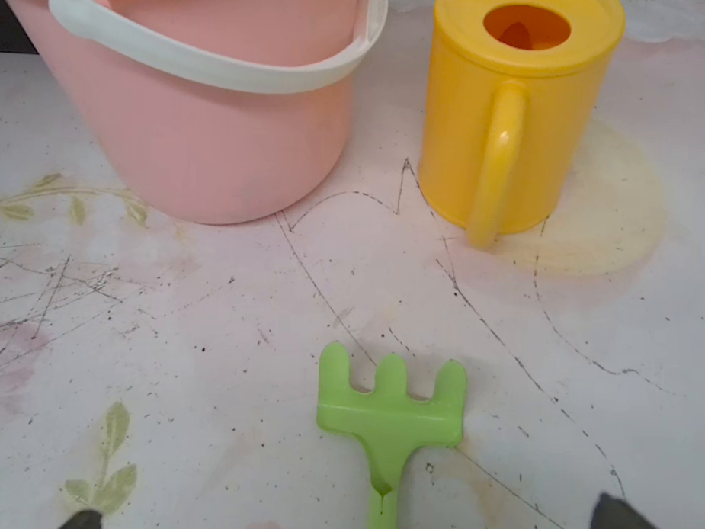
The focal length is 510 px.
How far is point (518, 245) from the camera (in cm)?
32.4
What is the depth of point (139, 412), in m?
0.27
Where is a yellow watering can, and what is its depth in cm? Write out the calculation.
Location: (527, 19)
Edges: (434, 38), (595, 101)
Apparent size = sqrt((595 - 434)**2 + (101 - 38)**2) = 173 px
True size ~ 8.8 cm
Distance = focal length * true size / apparent size = 510 * 8.8 / 173 = 25.9 cm
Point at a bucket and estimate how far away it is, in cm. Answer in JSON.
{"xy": [201, 32], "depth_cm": 21.3}
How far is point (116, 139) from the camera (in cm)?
28.3
